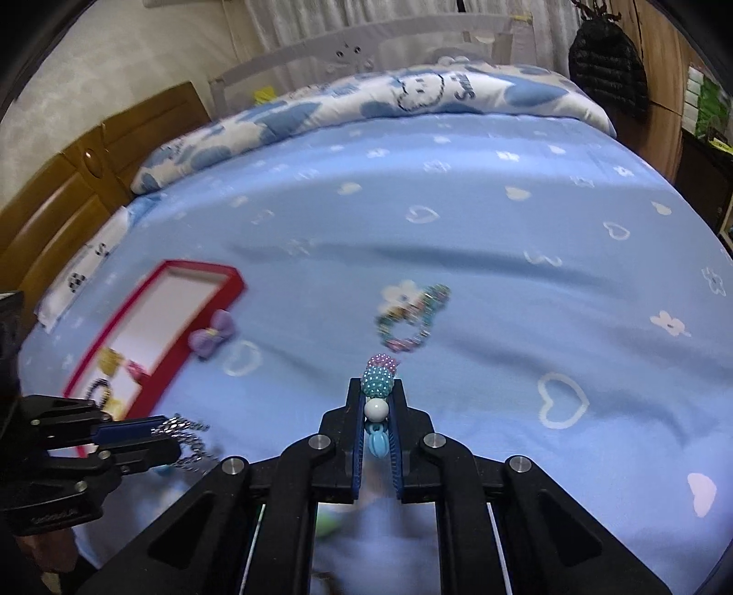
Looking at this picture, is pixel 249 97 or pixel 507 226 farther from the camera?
pixel 249 97

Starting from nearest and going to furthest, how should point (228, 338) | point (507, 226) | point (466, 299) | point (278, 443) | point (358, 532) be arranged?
point (358, 532)
point (278, 443)
point (466, 299)
point (228, 338)
point (507, 226)

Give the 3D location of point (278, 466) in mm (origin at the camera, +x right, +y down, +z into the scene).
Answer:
(-26, 42, 66)

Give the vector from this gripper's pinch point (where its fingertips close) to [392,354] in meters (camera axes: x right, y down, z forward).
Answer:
(0.014, -0.007, 0.072)

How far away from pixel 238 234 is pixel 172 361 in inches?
9.58

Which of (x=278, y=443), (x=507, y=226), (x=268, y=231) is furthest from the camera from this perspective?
(x=268, y=231)

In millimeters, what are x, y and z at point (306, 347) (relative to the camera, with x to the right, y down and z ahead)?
(-53, 27, 222)

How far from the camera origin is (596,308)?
6.93 inches

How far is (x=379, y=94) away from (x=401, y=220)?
0.704 meters

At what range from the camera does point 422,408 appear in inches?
6.59

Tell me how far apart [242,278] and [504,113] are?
2.858 ft

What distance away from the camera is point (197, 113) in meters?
1.204

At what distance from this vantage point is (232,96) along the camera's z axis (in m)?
1.255

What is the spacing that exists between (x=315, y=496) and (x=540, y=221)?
331 millimetres

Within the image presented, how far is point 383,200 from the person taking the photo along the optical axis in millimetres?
358

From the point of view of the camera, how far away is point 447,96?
0.649 m

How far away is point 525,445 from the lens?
132 mm

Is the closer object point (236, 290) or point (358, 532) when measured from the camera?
point (358, 532)

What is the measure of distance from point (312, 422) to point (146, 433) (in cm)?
11.2

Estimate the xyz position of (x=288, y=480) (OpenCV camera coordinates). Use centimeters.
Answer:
(-2.1, 4.3, 6.1)

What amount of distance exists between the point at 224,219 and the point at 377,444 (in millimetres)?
500

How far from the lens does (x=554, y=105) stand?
1.852 ft

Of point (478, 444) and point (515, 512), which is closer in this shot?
point (515, 512)

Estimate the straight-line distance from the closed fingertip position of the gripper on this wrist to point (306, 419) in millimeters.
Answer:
75

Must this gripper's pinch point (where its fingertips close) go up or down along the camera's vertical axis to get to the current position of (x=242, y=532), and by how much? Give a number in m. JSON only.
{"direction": "down", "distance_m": 0.018}

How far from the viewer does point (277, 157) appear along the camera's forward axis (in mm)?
658

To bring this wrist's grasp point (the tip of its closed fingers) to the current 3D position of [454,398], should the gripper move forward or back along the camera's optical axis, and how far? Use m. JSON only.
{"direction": "forward", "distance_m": 0.037}
